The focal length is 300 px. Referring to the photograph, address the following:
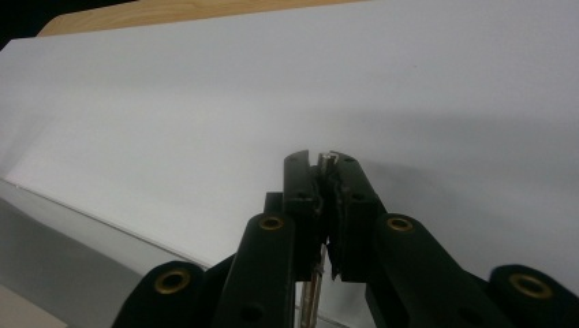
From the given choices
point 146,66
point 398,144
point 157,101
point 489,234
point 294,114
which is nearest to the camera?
point 489,234

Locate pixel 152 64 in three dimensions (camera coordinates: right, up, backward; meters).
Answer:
(-0.117, 0.084, -0.252)

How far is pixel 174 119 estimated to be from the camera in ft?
0.675

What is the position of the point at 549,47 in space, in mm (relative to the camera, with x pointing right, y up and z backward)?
(115, 52, -131)

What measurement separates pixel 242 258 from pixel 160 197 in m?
0.133

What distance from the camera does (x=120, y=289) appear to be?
0.494 feet

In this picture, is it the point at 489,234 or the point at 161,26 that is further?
the point at 161,26

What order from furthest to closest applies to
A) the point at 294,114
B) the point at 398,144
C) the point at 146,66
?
the point at 146,66
the point at 294,114
the point at 398,144

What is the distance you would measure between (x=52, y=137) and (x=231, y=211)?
0.212 metres

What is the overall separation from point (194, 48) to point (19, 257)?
19.1 centimetres

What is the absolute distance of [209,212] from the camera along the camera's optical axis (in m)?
0.158

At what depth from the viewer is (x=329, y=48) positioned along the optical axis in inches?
7.12

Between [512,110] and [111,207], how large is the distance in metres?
0.223

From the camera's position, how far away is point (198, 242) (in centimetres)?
15.1

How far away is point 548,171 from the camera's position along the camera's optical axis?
10.9 cm

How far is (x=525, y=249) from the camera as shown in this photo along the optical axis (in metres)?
0.101

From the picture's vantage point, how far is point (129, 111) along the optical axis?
0.761 feet

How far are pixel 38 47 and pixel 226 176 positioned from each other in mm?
388

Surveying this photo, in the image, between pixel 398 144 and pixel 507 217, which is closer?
pixel 507 217

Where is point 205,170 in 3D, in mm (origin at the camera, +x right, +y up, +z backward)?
(-49, -4, -173)

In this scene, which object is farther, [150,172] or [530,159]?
[150,172]

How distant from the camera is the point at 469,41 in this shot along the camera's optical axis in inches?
5.80

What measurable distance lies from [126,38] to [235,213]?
247 mm
